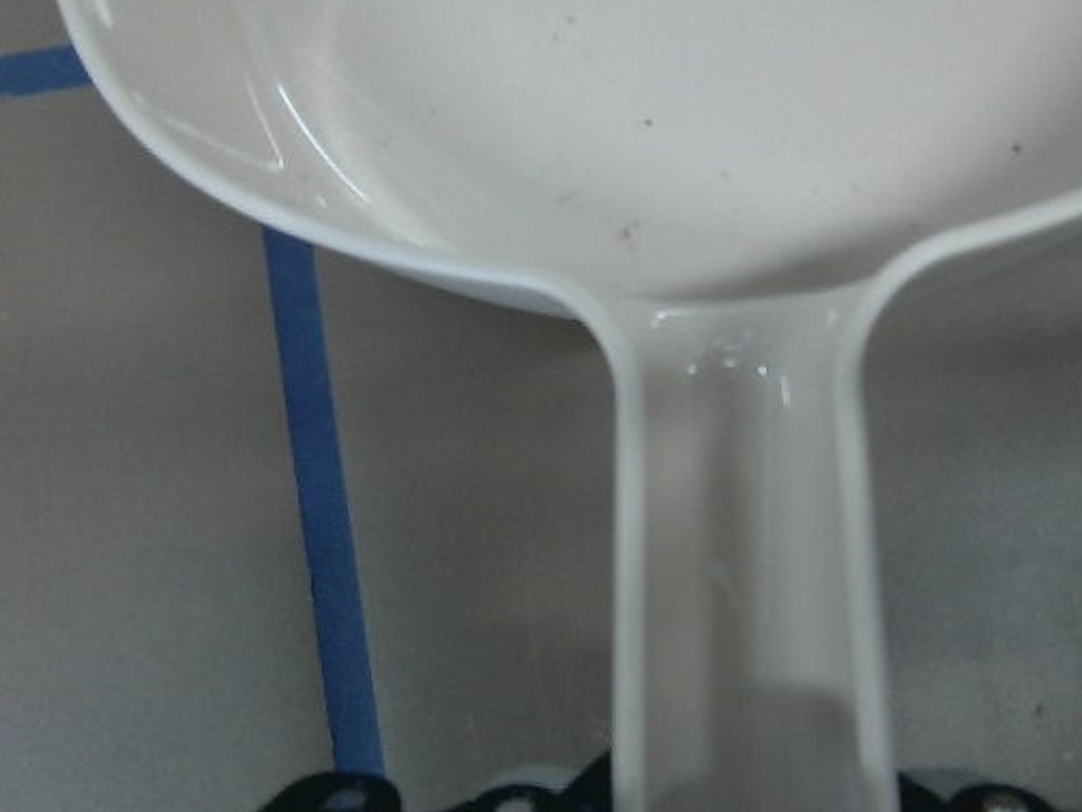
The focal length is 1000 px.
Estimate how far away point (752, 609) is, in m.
0.14
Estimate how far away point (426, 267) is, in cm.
13.4
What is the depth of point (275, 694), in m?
0.20
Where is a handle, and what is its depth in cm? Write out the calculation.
Pixel: (754, 772)
Edges: (616, 655), (880, 647)
Span in the image = sqrt((880 - 616)^2 + (655 - 647)^2) = 264 px
True span: about 3.5 cm
Distance = focal length * true span / span in the image = 1000 * 3.5 / 264 = 13.3 cm
